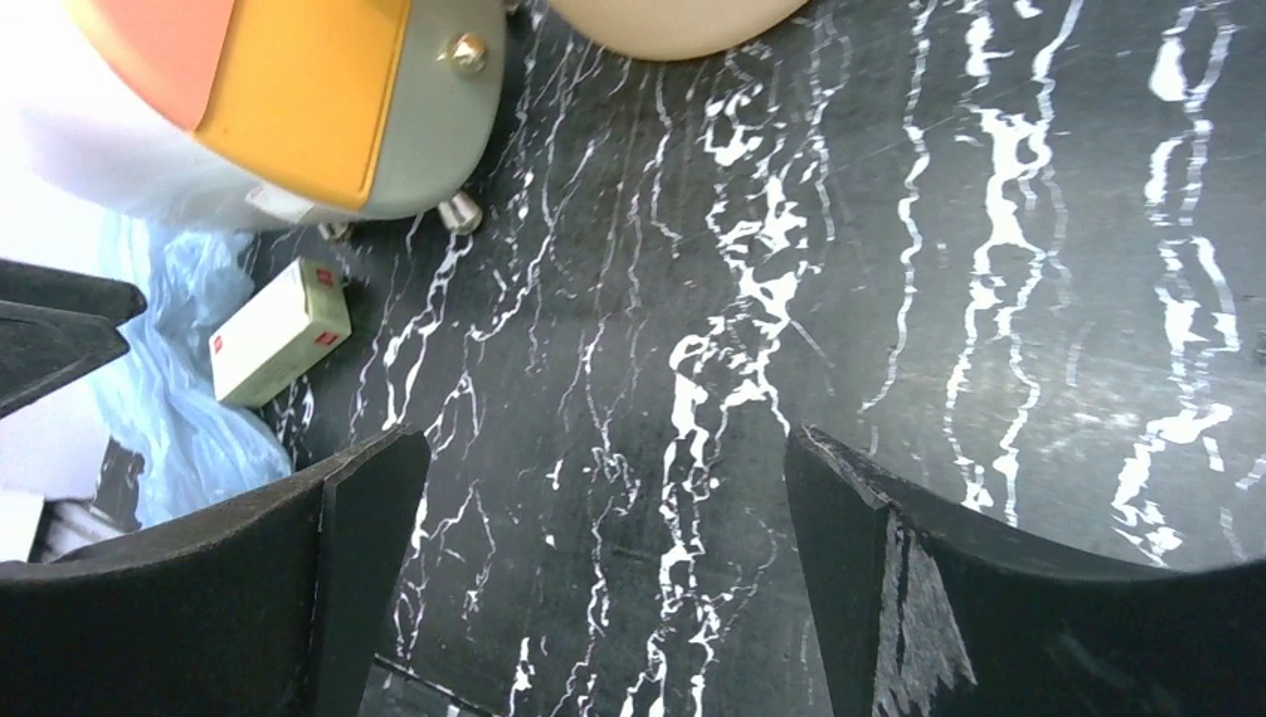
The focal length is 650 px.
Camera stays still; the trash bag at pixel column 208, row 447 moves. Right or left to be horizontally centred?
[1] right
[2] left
1
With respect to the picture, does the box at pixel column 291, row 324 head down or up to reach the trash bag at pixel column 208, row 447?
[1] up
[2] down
2
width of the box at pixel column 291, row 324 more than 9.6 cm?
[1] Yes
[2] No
2
